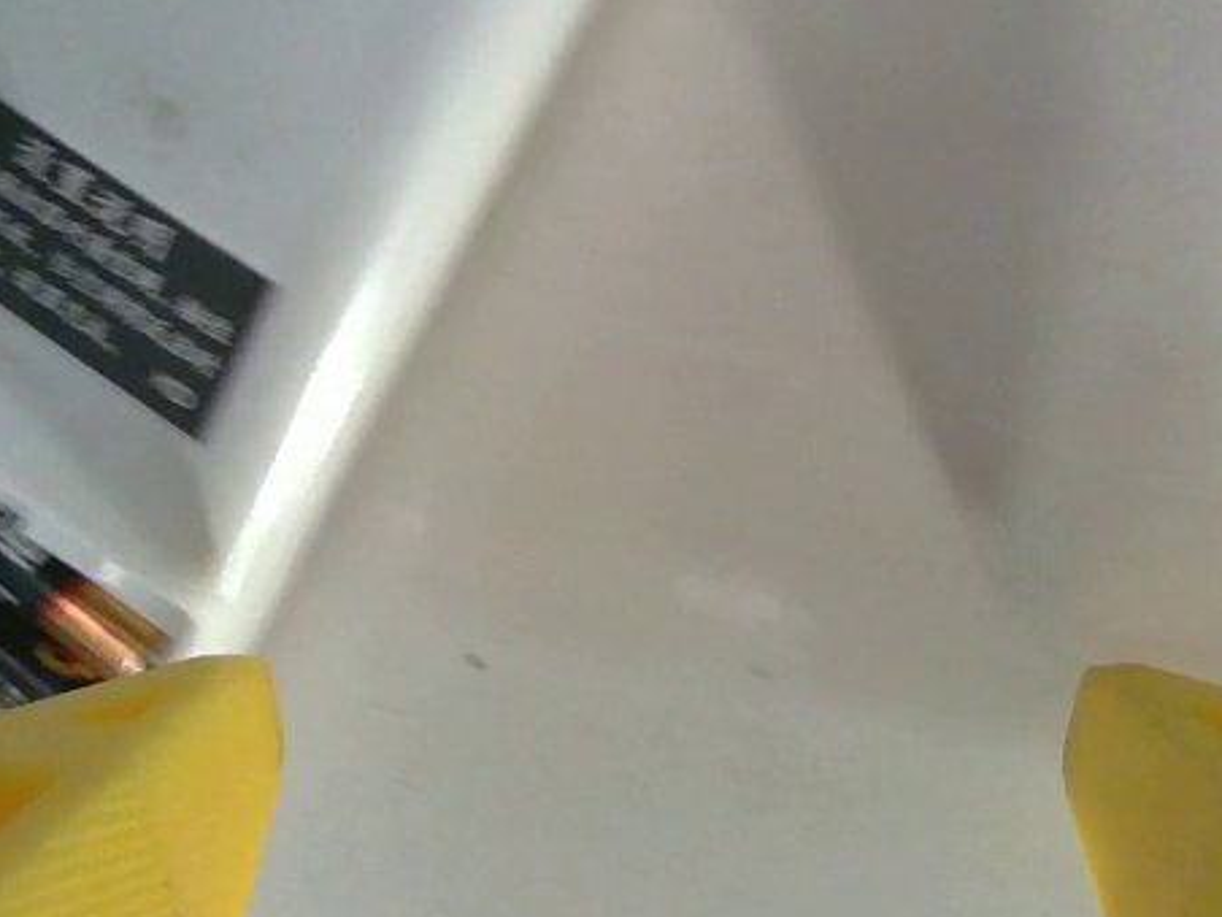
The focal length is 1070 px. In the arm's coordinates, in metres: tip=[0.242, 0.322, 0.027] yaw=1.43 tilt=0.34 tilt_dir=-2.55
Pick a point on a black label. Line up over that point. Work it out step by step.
Black label: pixel (104, 271)
Spot straight below the gripper: (702, 645)
Gap right in the image ~ -0.050 m
Gap up in the image ~ 0.038 m
Image right, in the arm's axes = (cos(yaw), sin(yaw)) = (cos(1.43), sin(1.43)) = (0.140, 0.990)
Image up, in the arm's axes = (-sin(yaw), cos(yaw)) = (-0.990, 0.140)
Move = gap right * image right + gap up * image up = -0.050 * (0.140, 0.990) + 0.038 * (-0.990, 0.140) = (-0.045, -0.044) m
Goal = tip + move = (0.242, 0.322) + (-0.045, -0.044) = (0.197, 0.278) m
Length of the move = sqrt((-0.045)**2 + (-0.044)**2) = 0.063 m
Lined up to begin with (within 0.02 m)? 0.063 >= 0.02, so no
